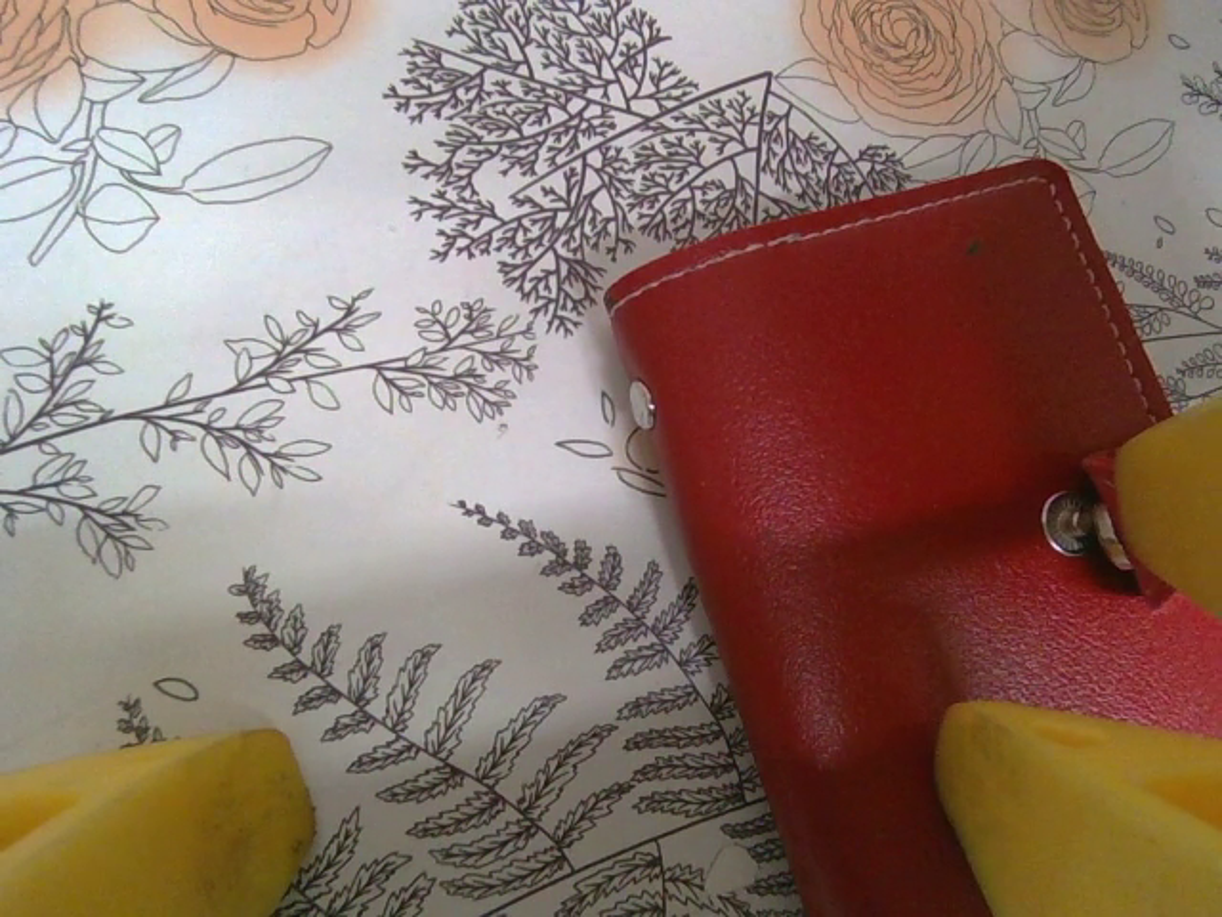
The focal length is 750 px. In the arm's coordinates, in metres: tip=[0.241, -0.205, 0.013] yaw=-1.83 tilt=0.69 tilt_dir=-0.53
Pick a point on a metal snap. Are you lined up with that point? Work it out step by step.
Metal snap: at (1070, 520)
Going straight down, the gripper lands at: (621, 724)
Offset right in the image ≈ 0.057 m
Offset up in the image ≈ 0.026 m
Image right, in the arm's axes = (cos(yaw), sin(yaw)) = (cos(-1.83), sin(-1.83)) = (-0.256, -0.967)
Image up, in the arm's axes = (-sin(yaw), cos(yaw)) = (0.967, -0.256)
Move = offset right * image right + offset up * image up = 0.057 * (-0.256, -0.967) + 0.026 * (0.967, -0.256) = (0.011, -0.062) m
Goal = tip + move = (0.241, -0.205) + (0.011, -0.062) = (0.252, -0.267) m
Distance to move = sqrt(0.011^2 + (-0.062)^2) = 0.063 m
Lined up (within 0.02 m)? 0.063 >= 0.02, so no
